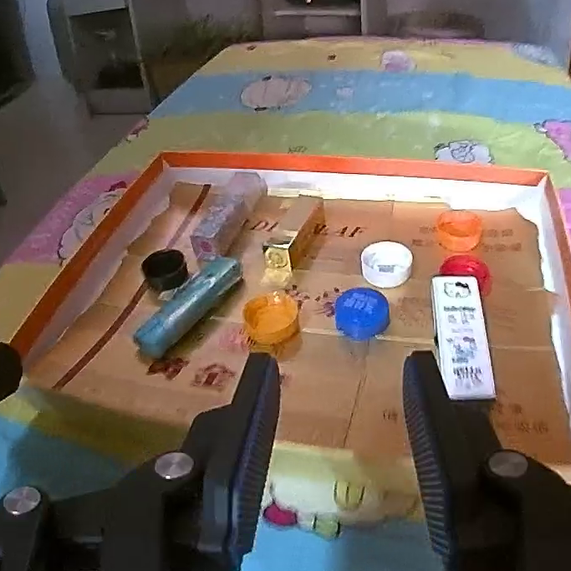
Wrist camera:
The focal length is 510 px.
If the photo were flipped horizontally, which side would the black cap at pixel (x=166, y=267) be on, left or right? right
Sweeping the black cap at pixel (x=166, y=267) farther from the blue cap at pixel (x=361, y=308): fingers go on which side of the black cap at pixel (x=166, y=267), right or left, in the camera view? right
